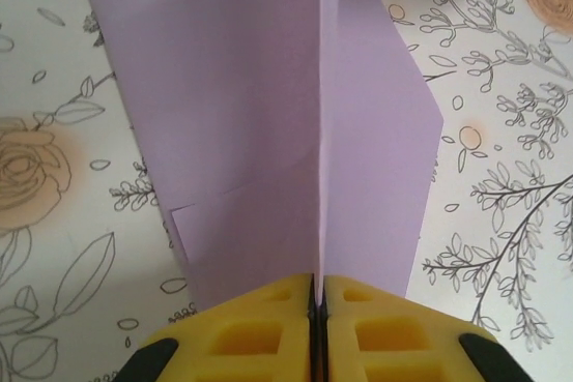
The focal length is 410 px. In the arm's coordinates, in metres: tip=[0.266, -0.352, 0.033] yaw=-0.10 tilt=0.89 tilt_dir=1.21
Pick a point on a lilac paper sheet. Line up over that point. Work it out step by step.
Lilac paper sheet: pixel (284, 116)
Where the gripper would land: (299, 296)
Gap right in the image ≈ -0.005 m
Gap up in the image ≈ 0.052 m
Image right, in the arm's axes = (cos(yaw), sin(yaw)) = (cos(-0.10), sin(-0.10)) = (0.995, -0.100)
Image up, in the arm's axes = (-sin(yaw), cos(yaw)) = (0.100, 0.995)
Move = gap right · image right + gap up · image up = -0.005 · (0.995, -0.100) + 0.052 · (0.100, 0.995) = (0.000, 0.052) m
Target = tip + move = (0.266, -0.352) + (0.000, 0.052) = (0.266, -0.300) m
Distance to move = √(0.000² + 0.052²) = 0.052 m
Lined up to begin with (within 0.02 m)? 0.052 ≥ 0.02, so no
